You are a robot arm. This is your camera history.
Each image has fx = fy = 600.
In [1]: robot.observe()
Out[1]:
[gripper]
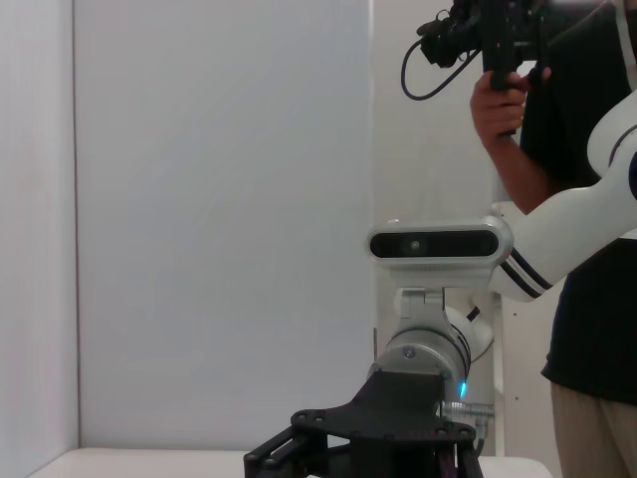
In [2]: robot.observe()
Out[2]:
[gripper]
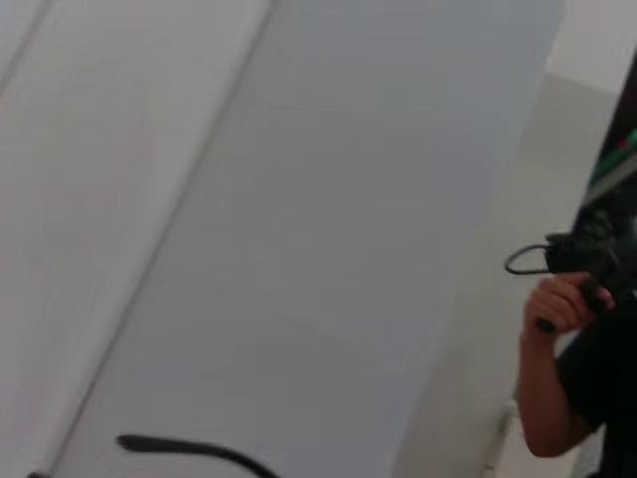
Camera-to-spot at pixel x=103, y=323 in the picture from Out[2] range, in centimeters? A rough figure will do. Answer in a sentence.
I'd estimate 72 cm.

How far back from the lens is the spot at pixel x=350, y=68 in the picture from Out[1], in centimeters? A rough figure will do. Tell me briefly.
Around 75 cm.

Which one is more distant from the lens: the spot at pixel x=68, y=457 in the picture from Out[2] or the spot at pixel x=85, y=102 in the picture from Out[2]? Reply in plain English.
Looks like the spot at pixel x=68, y=457 in the picture from Out[2].

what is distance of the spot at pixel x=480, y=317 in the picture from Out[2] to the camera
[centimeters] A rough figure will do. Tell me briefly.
Maybe 127 cm.

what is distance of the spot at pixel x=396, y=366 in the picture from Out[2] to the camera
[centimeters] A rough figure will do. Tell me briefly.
75 cm from the camera.

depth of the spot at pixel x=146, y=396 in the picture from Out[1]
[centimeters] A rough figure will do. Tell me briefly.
79 cm from the camera.

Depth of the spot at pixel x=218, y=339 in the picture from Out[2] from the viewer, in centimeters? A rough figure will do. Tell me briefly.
Roughly 77 cm.

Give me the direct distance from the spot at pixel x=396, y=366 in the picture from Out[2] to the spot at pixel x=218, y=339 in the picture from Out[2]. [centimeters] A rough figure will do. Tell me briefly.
About 23 cm.

